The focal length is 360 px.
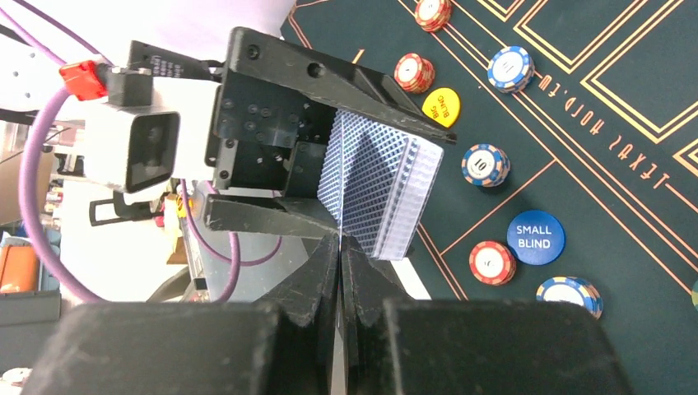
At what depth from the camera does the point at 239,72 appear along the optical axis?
0.639ft

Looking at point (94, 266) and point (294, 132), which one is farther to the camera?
point (94, 266)

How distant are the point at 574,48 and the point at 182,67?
32.4 cm

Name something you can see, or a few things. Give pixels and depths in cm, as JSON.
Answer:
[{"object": "yellow button", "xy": [441, 107], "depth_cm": 40.2}, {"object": "blue SMALL BLIND button", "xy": [534, 237], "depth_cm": 31.7}]

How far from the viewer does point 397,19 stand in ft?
1.546

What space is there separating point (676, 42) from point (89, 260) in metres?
2.610

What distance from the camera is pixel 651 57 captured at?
0.271m

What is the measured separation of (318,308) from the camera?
0.076 meters

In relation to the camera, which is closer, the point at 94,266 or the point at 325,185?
the point at 325,185

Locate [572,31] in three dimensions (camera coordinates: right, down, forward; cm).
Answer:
(20.1, -14.7, 31.4)

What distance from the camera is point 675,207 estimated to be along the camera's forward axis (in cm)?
25.3

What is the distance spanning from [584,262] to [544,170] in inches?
3.33

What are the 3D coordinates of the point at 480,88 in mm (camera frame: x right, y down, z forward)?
(141, -114, 375)

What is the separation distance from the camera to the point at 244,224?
21.3 cm

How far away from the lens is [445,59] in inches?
16.12

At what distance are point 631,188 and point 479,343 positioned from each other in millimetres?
319

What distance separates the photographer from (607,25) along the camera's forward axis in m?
0.294

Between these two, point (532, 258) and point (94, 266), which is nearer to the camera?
point (532, 258)
